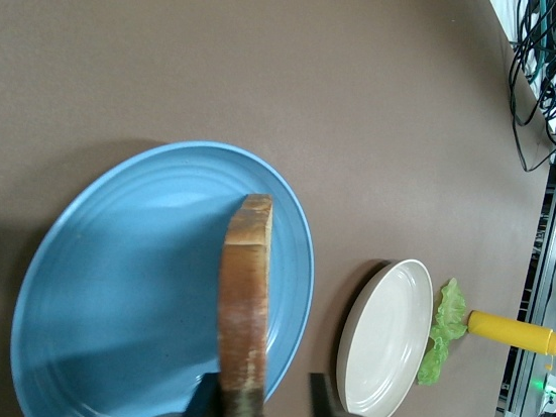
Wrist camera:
- How should I move — left/right, up/down — so the gripper aims at the bread slice?
A) 0.6 centimetres left and 4.4 centimetres up
B) 0.6 centimetres left and 4.4 centimetres down
- A) 0.6 centimetres left and 4.4 centimetres up
- how far from the blue plate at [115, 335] are the gripper tips right now
A) 7.2 centimetres
B) 14.2 centimetres
C) 10.1 centimetres
D) 5.2 centimetres
- C) 10.1 centimetres
